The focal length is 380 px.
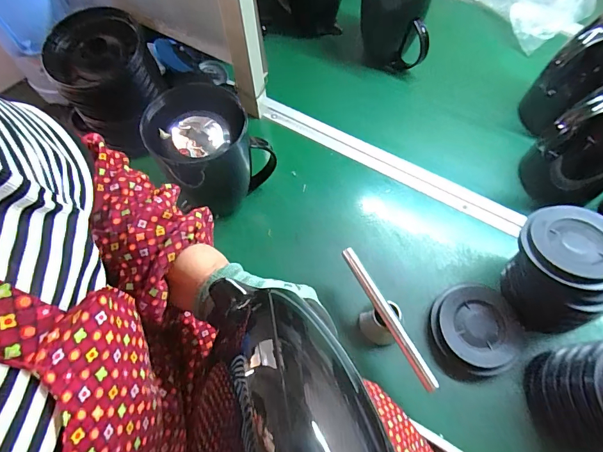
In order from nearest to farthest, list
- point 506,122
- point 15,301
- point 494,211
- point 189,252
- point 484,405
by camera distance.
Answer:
point 15,301, point 189,252, point 484,405, point 494,211, point 506,122

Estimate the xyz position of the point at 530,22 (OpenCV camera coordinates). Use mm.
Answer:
(478, -427, 766)

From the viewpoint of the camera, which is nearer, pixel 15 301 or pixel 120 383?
pixel 15 301

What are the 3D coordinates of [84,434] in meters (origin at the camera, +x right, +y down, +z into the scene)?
(-0.128, 0.123, 0.232)

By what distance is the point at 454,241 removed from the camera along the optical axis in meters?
0.596

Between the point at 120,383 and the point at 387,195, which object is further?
the point at 387,195

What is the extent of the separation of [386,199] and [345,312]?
8.01 inches

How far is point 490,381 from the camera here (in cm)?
50.3

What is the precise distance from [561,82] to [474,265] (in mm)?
346

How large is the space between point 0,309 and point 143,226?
0.507ft

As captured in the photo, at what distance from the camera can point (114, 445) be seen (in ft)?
0.826

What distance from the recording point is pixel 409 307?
21.72 inches

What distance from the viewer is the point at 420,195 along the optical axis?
0.638m

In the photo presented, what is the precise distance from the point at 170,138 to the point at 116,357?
1.027ft

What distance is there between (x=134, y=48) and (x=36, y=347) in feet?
1.546

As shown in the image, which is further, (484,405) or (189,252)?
(484,405)

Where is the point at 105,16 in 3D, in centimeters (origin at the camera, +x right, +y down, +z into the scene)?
(-28.5, -30.6, 55.3)

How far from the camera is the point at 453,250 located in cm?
59.0

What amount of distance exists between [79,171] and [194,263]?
12.4cm

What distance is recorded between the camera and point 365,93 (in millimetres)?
799

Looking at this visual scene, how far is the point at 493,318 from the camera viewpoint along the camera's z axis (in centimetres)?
52.4

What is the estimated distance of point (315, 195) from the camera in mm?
643

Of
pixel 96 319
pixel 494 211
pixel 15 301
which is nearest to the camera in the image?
pixel 15 301
